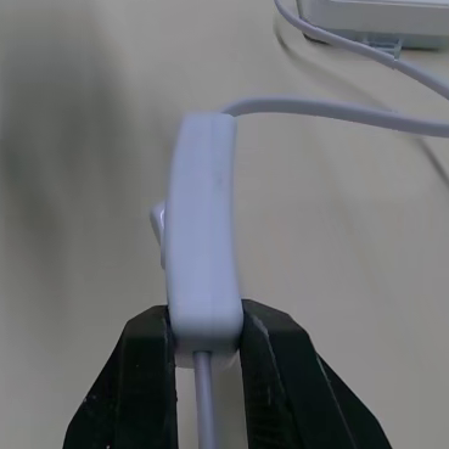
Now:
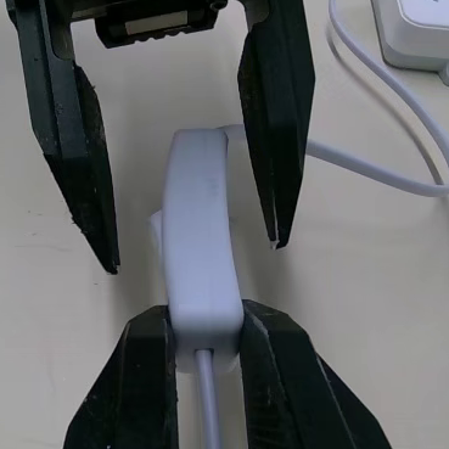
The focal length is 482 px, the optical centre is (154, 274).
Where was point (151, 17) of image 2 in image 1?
moved
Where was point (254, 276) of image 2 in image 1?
hidden
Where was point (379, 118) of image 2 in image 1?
[300, 86]
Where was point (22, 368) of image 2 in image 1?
out of view
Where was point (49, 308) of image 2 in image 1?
out of view
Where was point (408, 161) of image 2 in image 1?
[327, 122]
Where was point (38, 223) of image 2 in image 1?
out of view
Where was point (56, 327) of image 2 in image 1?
out of view
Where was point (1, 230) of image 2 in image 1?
out of view
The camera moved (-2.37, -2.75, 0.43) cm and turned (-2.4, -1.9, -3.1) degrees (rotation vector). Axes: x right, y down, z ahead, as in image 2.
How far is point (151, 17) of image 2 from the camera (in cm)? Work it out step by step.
Same point in image 1: it moved, so can't triangulate
Estimated depth ≈ 14.3 cm
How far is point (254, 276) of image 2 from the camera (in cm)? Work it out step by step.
Same point in image 1: hidden, so can't triangulate
Estimated depth ≈ 19.6 cm
